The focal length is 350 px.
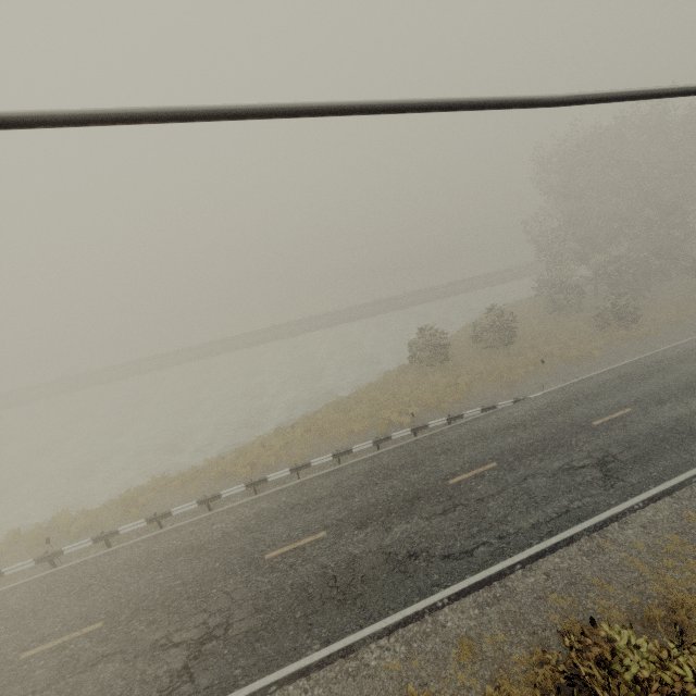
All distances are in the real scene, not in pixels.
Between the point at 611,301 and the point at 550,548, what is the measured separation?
908 inches

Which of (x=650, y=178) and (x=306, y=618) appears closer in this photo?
(x=306, y=618)

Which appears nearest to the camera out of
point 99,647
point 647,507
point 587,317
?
point 99,647

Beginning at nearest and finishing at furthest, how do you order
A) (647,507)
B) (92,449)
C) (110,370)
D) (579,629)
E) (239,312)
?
(579,629) → (647,507) → (92,449) → (110,370) → (239,312)

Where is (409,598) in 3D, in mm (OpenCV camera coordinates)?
(1766, 7203, 10000)

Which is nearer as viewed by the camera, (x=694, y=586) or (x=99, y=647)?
(x=694, y=586)

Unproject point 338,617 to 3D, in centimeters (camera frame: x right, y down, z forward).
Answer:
(-26, 763, 987)

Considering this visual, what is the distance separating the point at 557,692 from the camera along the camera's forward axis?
727 centimetres

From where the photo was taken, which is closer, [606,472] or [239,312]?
[606,472]

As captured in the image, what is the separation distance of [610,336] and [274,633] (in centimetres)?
2696

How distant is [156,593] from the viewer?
1165cm

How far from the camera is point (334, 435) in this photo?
19.4 m

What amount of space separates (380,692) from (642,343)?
25058 millimetres

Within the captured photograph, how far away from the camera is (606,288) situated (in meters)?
29.9

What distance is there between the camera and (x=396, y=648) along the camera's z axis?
29.6 ft

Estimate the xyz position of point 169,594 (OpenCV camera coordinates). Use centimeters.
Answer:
(-592, 815, 1151)

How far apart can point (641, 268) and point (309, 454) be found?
3184 cm

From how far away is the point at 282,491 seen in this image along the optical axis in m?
15.5

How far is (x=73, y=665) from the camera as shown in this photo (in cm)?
995

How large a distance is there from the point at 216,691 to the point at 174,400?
25954 mm

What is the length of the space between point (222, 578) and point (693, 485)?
1633cm

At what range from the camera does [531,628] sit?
8.91m

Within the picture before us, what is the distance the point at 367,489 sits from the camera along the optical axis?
14.4m
